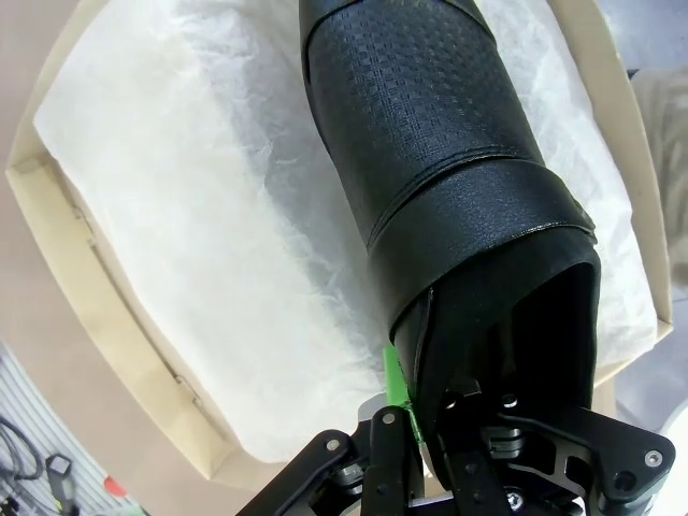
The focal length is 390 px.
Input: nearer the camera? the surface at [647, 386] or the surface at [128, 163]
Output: The surface at [128, 163]
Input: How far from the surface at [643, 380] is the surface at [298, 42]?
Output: 188.5 cm
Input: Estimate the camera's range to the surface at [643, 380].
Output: 132.5 cm
